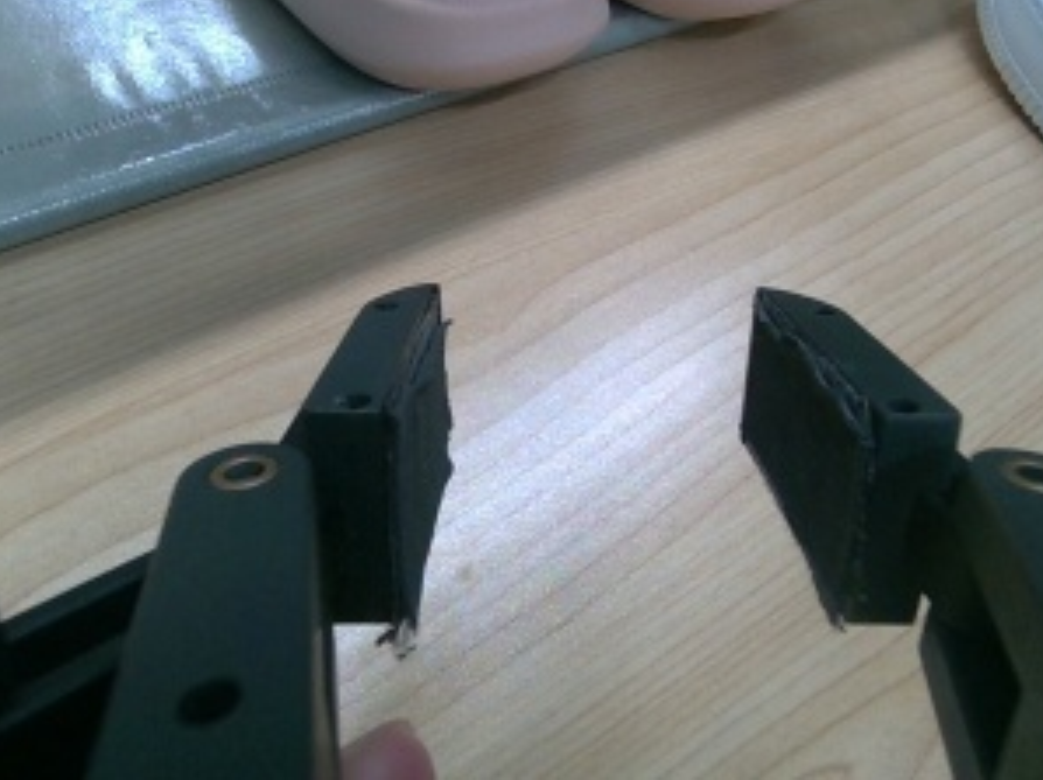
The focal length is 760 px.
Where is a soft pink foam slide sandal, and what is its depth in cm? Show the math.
Position in the image: (453, 15)
Edges: (292, 13), (607, 13)
Span in pixels = 607 - 292 = 315 px
True span ≈ 9.1 cm
Depth = focal length * true span / span in pixels = 760 * 9.1 / 315 = 22.0 cm
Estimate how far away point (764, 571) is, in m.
0.172
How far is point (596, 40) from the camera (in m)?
0.253
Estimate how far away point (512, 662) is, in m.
0.152
